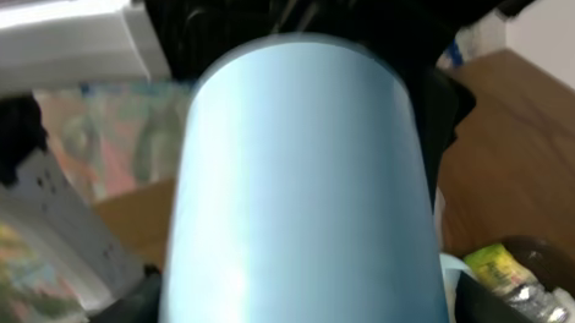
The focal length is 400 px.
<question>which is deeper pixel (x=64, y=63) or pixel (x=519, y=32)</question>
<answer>pixel (x=519, y=32)</answer>
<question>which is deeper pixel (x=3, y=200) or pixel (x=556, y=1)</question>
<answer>pixel (x=556, y=1)</answer>
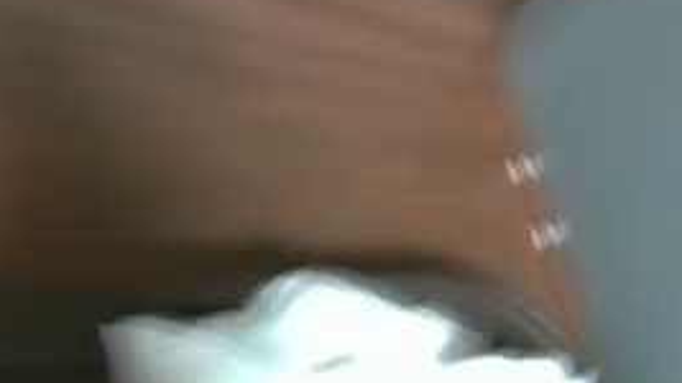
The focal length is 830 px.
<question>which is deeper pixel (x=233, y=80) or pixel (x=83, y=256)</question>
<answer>pixel (x=233, y=80)</answer>
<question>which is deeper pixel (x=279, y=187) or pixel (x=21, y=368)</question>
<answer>pixel (x=279, y=187)</answer>
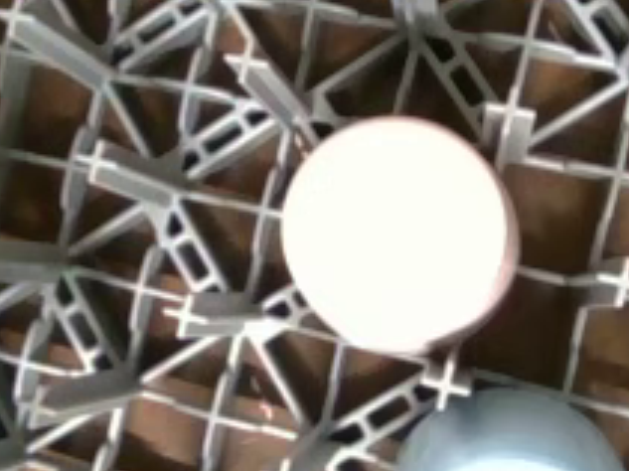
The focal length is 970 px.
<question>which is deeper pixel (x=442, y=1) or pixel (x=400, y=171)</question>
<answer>pixel (x=442, y=1)</answer>
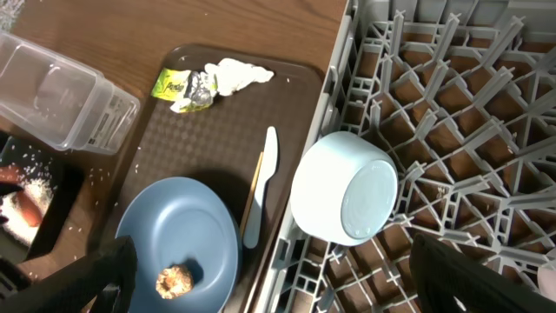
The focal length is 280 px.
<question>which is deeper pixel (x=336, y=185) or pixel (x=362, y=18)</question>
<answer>pixel (x=362, y=18)</answer>
